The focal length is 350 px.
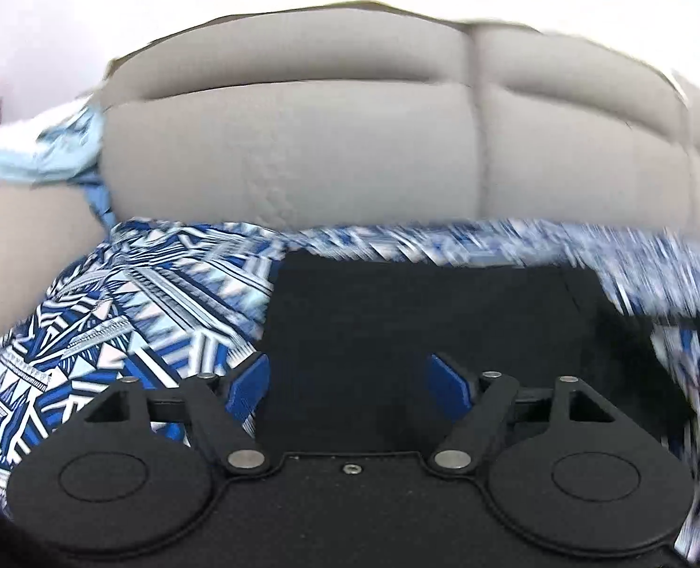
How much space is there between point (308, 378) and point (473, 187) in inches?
17.53

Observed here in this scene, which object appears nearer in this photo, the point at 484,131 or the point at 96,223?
the point at 96,223

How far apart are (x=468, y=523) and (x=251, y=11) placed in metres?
0.654

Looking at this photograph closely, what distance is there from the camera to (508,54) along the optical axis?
49.0 centimetres

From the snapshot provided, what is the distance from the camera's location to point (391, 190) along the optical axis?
0.518 m

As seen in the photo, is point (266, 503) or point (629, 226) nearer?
point (266, 503)

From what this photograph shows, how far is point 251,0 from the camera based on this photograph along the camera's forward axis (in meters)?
0.433

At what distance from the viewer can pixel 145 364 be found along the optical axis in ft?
0.807

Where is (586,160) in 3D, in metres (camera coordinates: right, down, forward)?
(0.438, -0.226, 0.512)

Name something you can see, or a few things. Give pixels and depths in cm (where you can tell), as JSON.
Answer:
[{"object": "light blue cloth", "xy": [38, 154]}, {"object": "beige sofa backrest", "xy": [354, 154], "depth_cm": 49.6}]

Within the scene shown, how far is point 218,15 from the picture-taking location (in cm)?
43.3

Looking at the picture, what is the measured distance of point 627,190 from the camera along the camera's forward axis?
1.698 ft

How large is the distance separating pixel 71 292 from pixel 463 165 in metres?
0.599

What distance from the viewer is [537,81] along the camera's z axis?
50.0 cm

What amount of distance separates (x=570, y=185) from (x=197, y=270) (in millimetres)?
615

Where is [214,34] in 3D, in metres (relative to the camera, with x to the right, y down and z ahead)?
(-0.229, -0.415, 0.444)

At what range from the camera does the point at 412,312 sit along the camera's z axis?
11.08 inches

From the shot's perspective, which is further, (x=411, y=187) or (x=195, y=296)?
(x=411, y=187)
